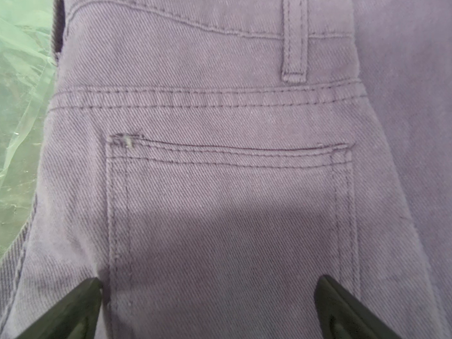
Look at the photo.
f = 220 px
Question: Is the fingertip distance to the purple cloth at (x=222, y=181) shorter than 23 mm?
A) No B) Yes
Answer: A

